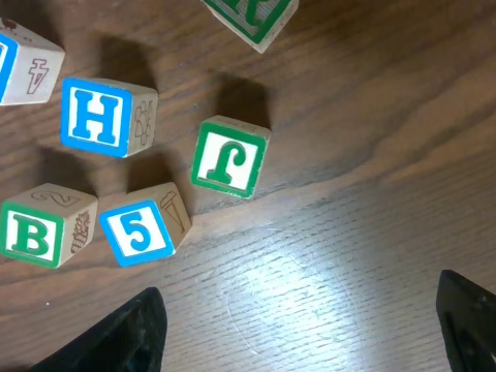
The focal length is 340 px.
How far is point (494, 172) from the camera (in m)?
0.18
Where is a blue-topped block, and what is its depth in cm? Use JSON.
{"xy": [109, 106], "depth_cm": 14.4}
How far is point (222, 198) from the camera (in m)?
0.19
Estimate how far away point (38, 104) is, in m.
0.17
